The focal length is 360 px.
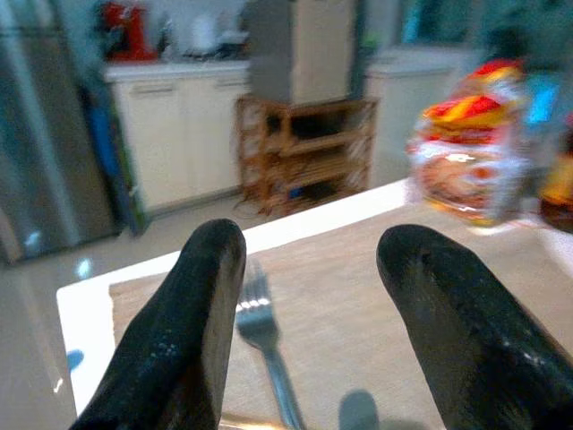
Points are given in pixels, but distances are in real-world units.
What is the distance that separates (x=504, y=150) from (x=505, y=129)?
2.0 centimetres

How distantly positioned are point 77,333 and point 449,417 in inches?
9.12

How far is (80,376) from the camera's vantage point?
20.2 cm

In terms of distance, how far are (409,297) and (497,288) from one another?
22 millimetres

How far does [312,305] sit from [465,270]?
0.184m

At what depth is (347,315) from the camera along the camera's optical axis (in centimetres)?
23.9

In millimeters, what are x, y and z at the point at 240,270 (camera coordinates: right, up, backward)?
(-13, -16, -98)

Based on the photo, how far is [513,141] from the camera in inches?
12.68

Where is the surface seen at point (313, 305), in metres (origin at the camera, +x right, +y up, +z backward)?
(0.018, -0.063, -0.247)

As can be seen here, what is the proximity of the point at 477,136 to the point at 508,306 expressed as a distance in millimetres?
318

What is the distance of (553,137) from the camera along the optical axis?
36.8cm

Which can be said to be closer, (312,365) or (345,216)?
(312,365)

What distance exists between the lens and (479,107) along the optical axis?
1.063ft

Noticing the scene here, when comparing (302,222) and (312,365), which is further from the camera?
(302,222)

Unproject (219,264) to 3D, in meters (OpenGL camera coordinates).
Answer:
(-0.014, -0.011, -0.077)

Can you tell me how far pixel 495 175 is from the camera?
0.326 m

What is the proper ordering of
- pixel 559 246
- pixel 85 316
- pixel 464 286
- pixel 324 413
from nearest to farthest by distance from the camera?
pixel 464 286, pixel 324 413, pixel 85 316, pixel 559 246

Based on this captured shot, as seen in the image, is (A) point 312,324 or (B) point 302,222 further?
(B) point 302,222

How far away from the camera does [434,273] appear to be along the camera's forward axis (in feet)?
0.244

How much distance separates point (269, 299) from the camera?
0.829ft

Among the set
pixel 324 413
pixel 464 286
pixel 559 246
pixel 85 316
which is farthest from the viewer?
pixel 559 246

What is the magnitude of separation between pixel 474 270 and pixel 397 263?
0.073 feet

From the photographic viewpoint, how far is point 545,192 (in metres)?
0.348
